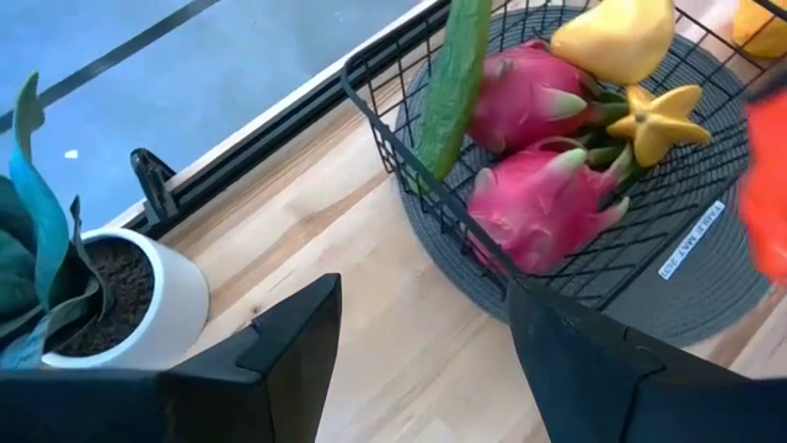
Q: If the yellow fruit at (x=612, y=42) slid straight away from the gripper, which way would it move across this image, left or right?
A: Right
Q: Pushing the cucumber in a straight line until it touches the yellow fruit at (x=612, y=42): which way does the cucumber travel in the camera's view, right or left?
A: Right
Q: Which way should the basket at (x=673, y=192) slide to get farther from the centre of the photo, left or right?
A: Right
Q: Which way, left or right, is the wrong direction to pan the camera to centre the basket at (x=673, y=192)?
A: Left
